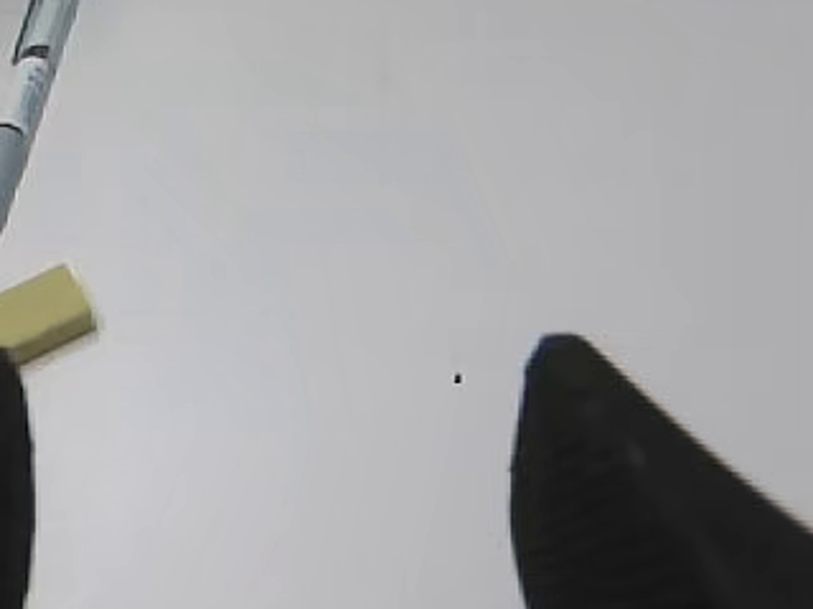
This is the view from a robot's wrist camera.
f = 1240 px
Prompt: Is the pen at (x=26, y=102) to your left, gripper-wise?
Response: yes

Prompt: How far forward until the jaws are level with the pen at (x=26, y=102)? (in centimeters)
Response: Looks like 29.8 centimeters.

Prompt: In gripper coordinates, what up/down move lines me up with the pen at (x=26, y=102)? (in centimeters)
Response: You'd move 7.7 centimeters down.

